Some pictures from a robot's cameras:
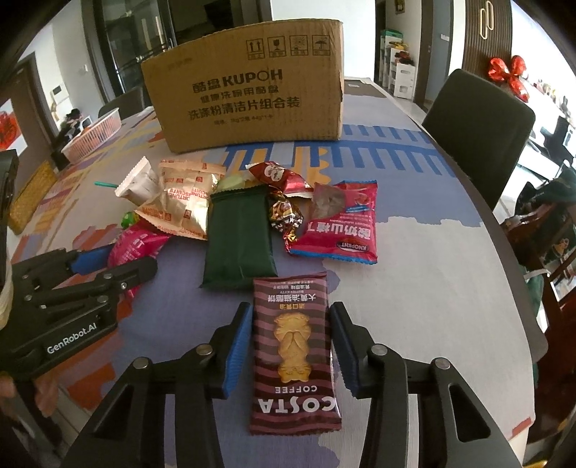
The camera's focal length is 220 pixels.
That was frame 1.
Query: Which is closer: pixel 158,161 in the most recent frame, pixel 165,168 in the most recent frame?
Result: Of pixel 158,161 in the most recent frame and pixel 165,168 in the most recent frame, the one in front from the camera's view is pixel 165,168 in the most recent frame.
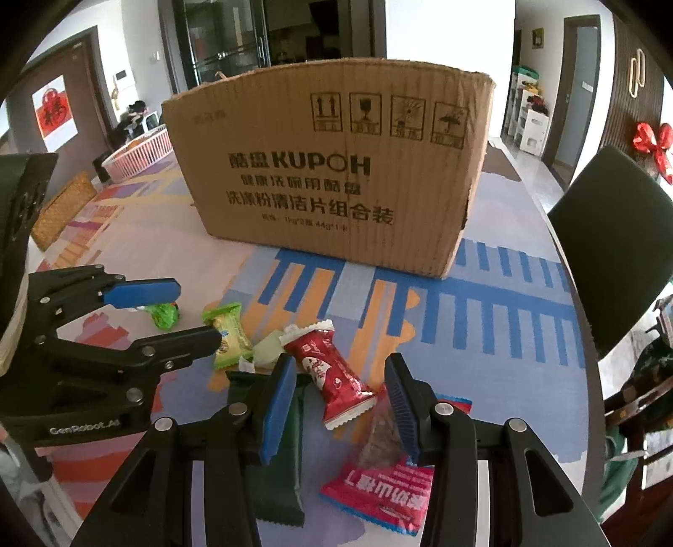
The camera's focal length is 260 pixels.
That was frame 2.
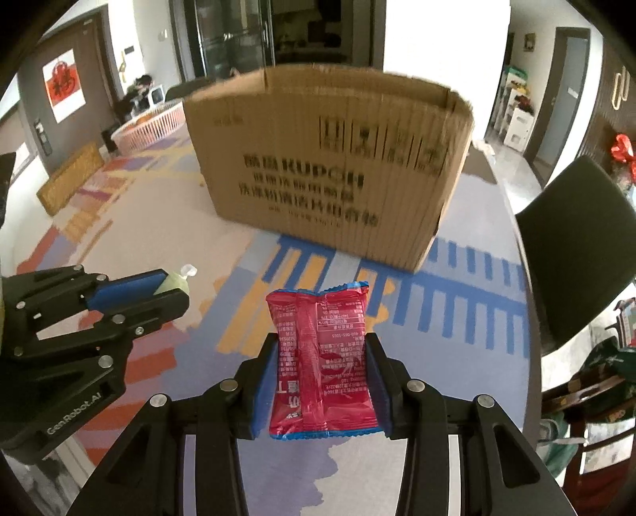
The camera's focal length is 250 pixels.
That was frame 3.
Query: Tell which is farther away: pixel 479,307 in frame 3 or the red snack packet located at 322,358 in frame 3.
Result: As for pixel 479,307 in frame 3 and the red snack packet located at 322,358 in frame 3, the farther away is pixel 479,307 in frame 3.
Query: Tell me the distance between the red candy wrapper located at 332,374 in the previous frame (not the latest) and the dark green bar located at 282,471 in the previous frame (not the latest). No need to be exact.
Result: Measured point to point, the red candy wrapper located at 332,374 in the previous frame (not the latest) and the dark green bar located at 282,471 in the previous frame (not the latest) are 6 cm apart.
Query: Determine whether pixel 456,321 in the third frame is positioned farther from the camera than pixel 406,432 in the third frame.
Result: yes
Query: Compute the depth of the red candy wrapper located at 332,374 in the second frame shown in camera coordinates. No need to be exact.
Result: The estimated depth of the red candy wrapper located at 332,374 in the second frame shown from the camera is 13 cm.
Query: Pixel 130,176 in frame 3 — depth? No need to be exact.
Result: Along the camera's viewing axis, pixel 130,176 in frame 3 is 38 cm out.
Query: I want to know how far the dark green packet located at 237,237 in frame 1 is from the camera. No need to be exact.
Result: Along the camera's viewing axis, the dark green packet located at 237,237 in frame 1 is 15 cm out.
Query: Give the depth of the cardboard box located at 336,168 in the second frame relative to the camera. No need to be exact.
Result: From where the picture was taken, the cardboard box located at 336,168 in the second frame is about 14 cm away.
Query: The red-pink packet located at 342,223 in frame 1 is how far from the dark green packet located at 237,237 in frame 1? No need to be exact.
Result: The 3D distance between the dark green packet located at 237,237 in frame 1 and the red-pink packet located at 342,223 in frame 1 comes to 7 cm.
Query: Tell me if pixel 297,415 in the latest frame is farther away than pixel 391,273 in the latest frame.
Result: no
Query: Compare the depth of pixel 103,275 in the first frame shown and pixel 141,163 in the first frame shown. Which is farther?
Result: Given pixel 103,275 in the first frame shown and pixel 141,163 in the first frame shown, the farther one from the lens is pixel 141,163 in the first frame shown.
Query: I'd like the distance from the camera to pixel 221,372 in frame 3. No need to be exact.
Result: Pixel 221,372 in frame 3 has a depth from the camera of 17 cm.
